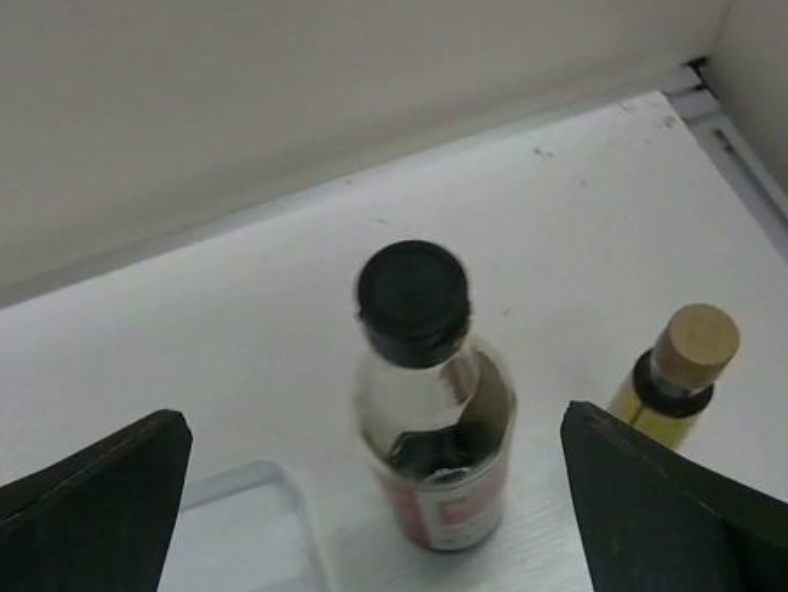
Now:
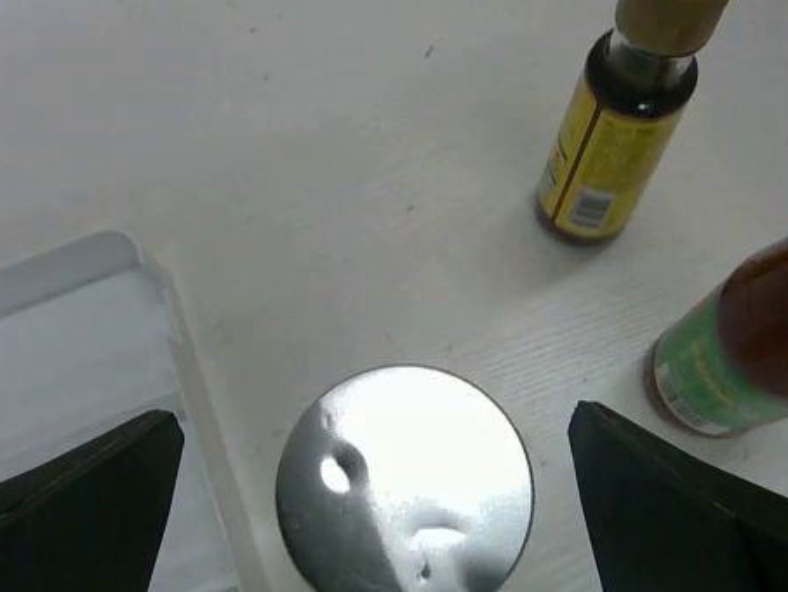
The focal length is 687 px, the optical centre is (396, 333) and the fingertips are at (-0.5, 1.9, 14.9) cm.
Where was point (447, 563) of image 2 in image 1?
out of view
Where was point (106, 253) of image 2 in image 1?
[255, 471]
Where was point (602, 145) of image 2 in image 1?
[644, 427]
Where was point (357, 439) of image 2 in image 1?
out of view
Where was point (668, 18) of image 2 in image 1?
[688, 370]
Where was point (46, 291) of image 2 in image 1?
[206, 496]
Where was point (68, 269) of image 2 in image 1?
[227, 482]
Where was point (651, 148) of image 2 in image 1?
[680, 431]
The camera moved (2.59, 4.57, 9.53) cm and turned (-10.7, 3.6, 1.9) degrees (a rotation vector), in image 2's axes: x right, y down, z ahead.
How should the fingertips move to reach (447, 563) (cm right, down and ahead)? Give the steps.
In image 1: out of view, so can't triangulate
Depth by eye ≈ 14.3 cm
Right of the camera = (x - centre x) * depth / focal length = (447 - 396) * 14.3 / 687 = 1.1 cm
Down from the camera = (y - centre y) * depth / focal length = (563 - 333) * 14.3 / 687 = 4.8 cm
Offset = (right, down, depth) - fingertips = (1.1, 4.8, 14.3) - (-0.5, 1.9, 14.9) = (1.6, 2.9, -0.6) cm
Between the fingers? maybe
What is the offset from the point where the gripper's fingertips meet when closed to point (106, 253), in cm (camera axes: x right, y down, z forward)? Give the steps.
In image 1: (255, 471)
Lens distortion: small
With the camera's turn undone = (255, 471) rotated by (10.7, -3.6, -1.9) degrees = (215, 347)
Shift in x = 215 - 106 = 109 px
Pixels from centre = 215 - 396 = -181 px
Depth = (focal length * move right - pixels from centre * move ahead) / shift = (687 * 2.59 - (-181) * 9.53) / 109 = (1779.33 - (-1724.93)) / 109 = 3504.26 / 109 = 32.1 cm
Right of the camera = (x - centre x) * depth / focal length = (106 - 396) * 32.1 / 687 = -13.6 cm
Down from the camera = (y - centre y) * depth / focal length = (253 - 333) * 32.1 / 687 = -3.7 cm
Offset = (right, down, depth) - fingertips = (-13.6, -3.7, 32.1) - (-0.5, 1.9, 14.9) = (-13.1, -5.6, 17.2) cm
Between the fingers? no
